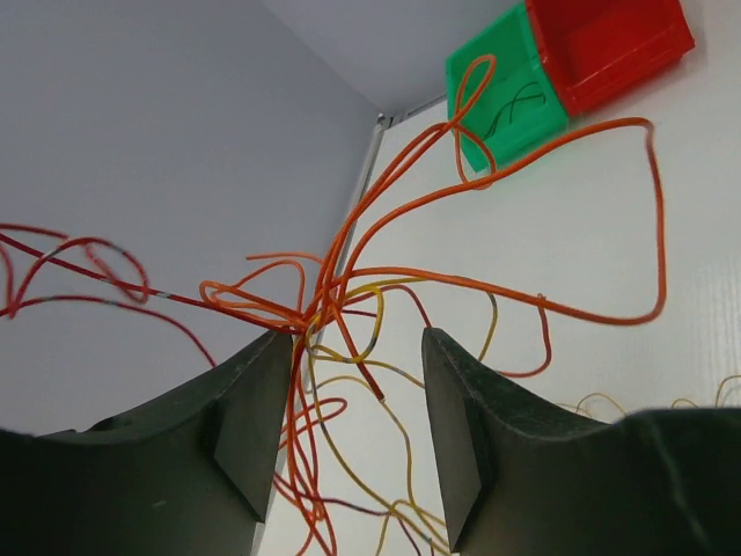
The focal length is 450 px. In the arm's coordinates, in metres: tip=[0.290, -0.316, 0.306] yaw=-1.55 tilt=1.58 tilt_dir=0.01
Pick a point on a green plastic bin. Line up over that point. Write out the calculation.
Green plastic bin: at (526, 118)
Spot straight below the gripper: (673, 499)
Gap right in the picture ≈ 0.020 m (measured in the arm's xy plane; from this camera angle, the point appears left of the landing spot)
Gap up in the picture ≈ 0.383 m
Picture right, in the arm's axes = (cos(yaw), sin(yaw)) = (cos(-1.55), sin(-1.55)) = (0.021, -1.000)
Picture up, in the arm's axes = (-sin(yaw), cos(yaw)) = (1.000, 0.021)
Move = gap right × picture right + gap up × picture up = 0.020 × (0.021, -1.000) + 0.383 × (1.000, 0.021) = (0.383, -0.012) m
Target = tip + move = (0.290, -0.316) + (0.383, -0.012) = (0.673, -0.328) m
Length of the move = √(0.383² + (-0.012)²) = 0.383 m
Already lined up (within 0.02 m)? 0.383 ≥ 0.02, so no
